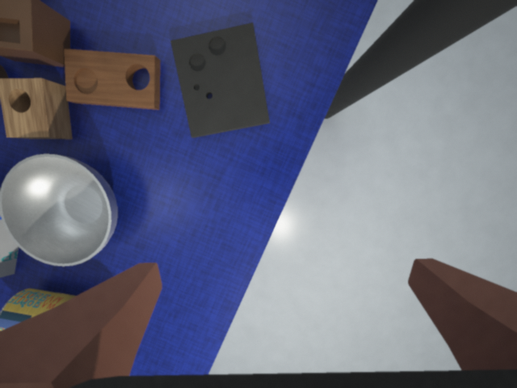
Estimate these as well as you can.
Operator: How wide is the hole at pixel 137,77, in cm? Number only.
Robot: 3
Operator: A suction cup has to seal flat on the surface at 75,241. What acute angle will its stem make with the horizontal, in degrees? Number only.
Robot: 45
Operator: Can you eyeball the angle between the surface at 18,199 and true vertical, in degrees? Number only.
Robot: 20
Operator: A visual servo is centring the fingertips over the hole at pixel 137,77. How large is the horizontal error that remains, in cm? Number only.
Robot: 20
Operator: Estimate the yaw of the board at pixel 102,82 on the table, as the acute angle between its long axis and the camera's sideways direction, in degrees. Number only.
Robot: 5
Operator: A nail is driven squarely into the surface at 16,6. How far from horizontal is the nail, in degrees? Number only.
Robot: 90
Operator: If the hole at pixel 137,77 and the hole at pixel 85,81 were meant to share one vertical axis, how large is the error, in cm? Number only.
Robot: 6
